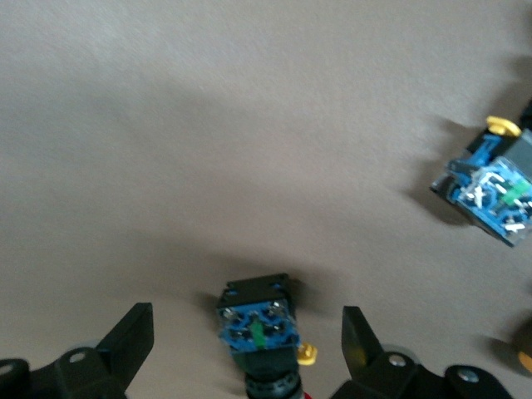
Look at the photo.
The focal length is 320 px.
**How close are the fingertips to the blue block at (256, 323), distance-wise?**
Roughly 0.8 inches

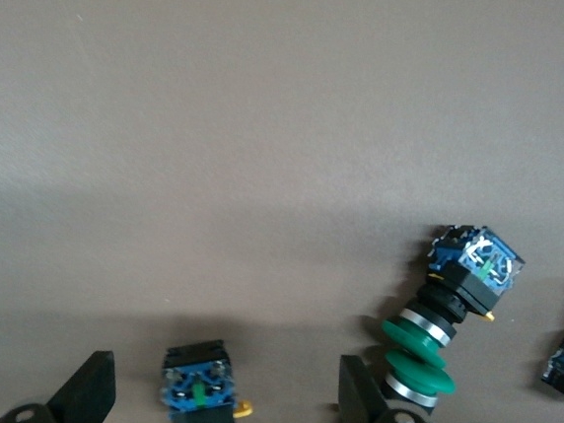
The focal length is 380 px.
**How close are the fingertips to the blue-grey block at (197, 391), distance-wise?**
Roughly 1.4 inches

